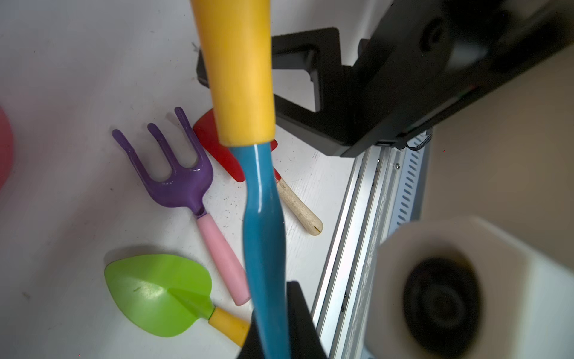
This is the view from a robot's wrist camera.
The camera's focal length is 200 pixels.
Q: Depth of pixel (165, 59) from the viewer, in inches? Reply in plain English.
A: Measured from the camera, pixel (165, 59) is 9.8 inches away.
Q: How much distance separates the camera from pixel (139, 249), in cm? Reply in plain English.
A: Pixel (139, 249) lies at roughly 21.6 centimeters from the camera.
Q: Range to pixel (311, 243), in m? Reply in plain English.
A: Looking through the camera, pixel (311, 243) is about 0.282 meters away.
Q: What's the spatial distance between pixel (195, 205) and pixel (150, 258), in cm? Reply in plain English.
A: The distance from pixel (195, 205) to pixel (150, 258) is 6.5 centimeters.
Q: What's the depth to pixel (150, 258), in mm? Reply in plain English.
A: From where the picture was taken, pixel (150, 258) is about 207 millimeters away.
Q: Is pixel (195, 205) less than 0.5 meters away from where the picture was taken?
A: yes
